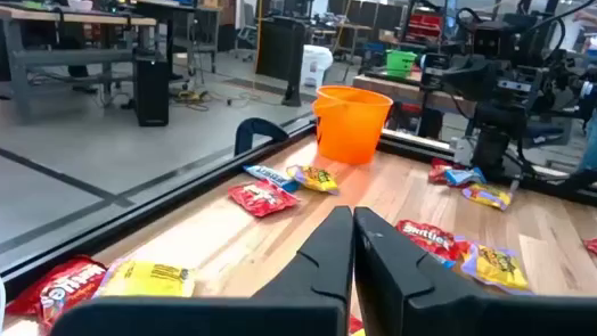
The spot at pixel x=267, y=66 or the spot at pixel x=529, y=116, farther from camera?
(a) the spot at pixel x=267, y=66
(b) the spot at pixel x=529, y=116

a

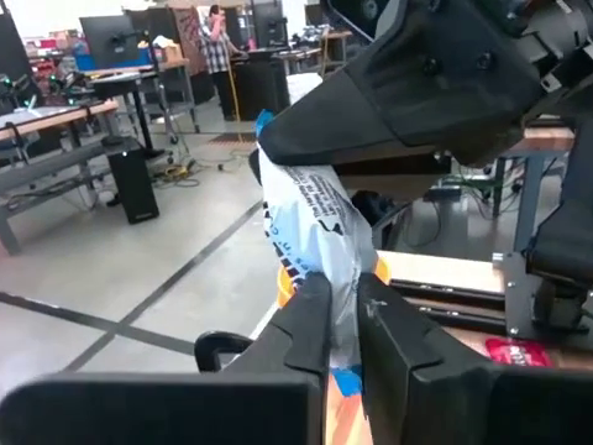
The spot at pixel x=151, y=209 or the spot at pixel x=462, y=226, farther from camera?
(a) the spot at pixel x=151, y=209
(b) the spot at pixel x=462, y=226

a

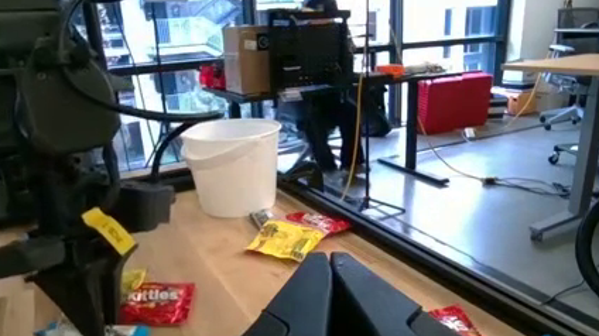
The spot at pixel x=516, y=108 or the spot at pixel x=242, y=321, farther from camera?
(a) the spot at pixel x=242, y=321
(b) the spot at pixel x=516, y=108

b

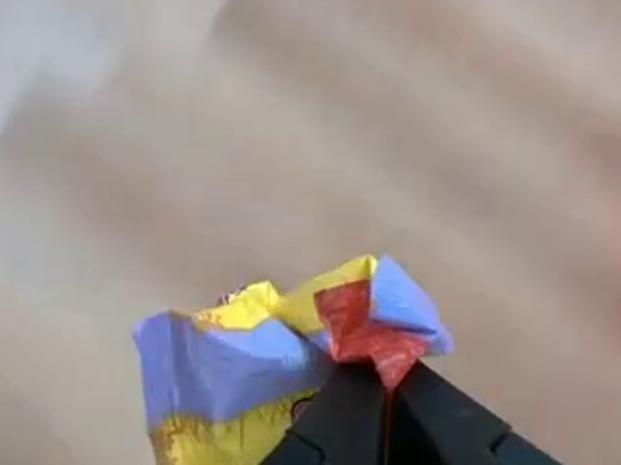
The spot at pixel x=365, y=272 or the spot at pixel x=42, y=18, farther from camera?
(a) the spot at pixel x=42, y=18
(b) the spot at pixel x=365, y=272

a

